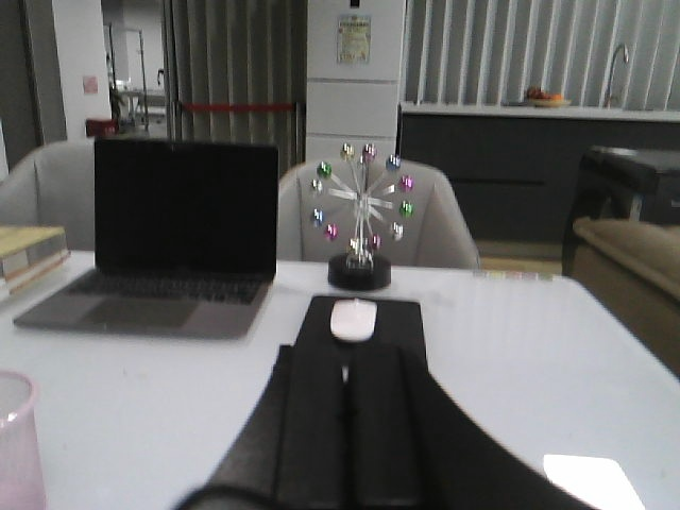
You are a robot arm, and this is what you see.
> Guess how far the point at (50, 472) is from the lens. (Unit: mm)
433 mm
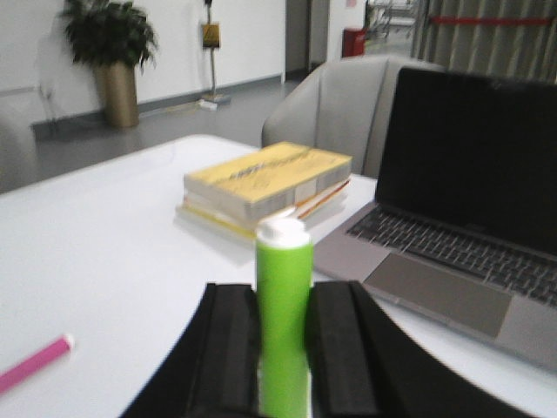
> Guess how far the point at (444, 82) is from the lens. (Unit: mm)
560 mm
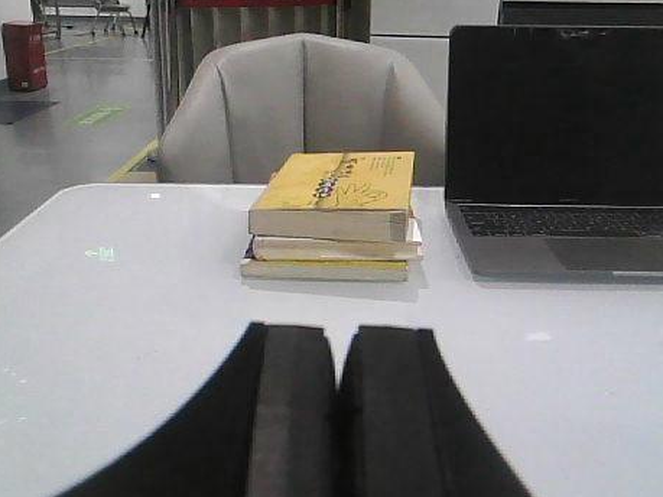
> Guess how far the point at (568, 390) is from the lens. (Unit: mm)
487 mm
